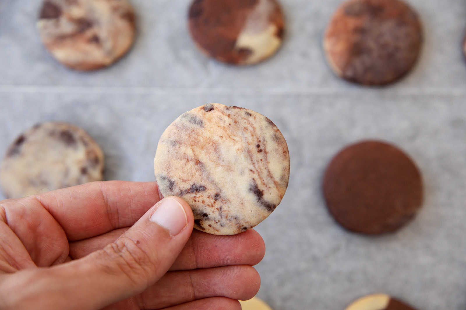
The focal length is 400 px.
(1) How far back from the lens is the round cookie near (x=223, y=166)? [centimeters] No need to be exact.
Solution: 16 centimeters.
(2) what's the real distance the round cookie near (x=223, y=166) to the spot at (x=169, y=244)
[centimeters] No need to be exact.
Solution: 4 centimeters.
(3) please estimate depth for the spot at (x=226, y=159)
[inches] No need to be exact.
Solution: 6 inches.
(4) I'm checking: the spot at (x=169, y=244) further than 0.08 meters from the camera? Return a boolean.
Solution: True
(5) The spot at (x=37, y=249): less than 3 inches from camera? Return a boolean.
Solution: False
